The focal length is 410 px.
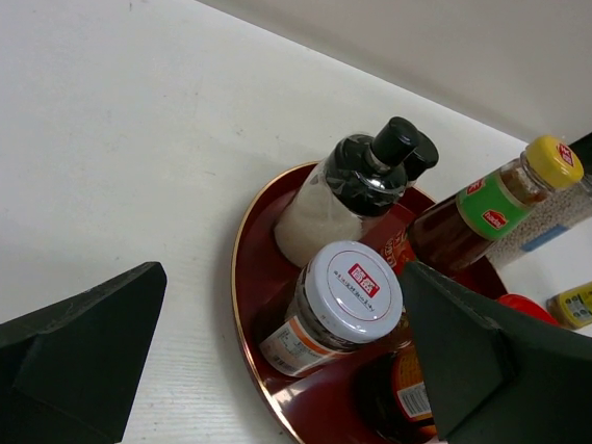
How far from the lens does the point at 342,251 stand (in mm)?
244

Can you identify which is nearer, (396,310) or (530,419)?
(530,419)

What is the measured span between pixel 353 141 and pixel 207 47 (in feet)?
0.875

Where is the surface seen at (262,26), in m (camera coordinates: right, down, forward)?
(-0.046, -0.268, 0.555)

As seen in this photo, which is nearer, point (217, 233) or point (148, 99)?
point (217, 233)

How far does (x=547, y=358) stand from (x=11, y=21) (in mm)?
455

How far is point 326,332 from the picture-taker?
0.224 meters

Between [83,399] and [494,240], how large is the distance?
0.826ft

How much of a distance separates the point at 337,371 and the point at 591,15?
24.60 inches

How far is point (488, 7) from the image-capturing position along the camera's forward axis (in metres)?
0.562

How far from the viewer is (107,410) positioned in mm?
106

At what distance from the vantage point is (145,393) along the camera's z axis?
244 millimetres

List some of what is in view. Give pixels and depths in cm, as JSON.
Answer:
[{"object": "white-lidded jar", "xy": [348, 288], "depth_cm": 23.0}]

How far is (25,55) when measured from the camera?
34.0 centimetres

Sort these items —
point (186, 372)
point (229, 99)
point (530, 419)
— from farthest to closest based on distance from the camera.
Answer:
point (229, 99) → point (186, 372) → point (530, 419)

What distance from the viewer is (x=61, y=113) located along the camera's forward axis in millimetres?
325

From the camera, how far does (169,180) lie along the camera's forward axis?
337 millimetres

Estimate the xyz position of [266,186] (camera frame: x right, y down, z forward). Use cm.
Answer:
(-2.5, -3.0, 34.6)
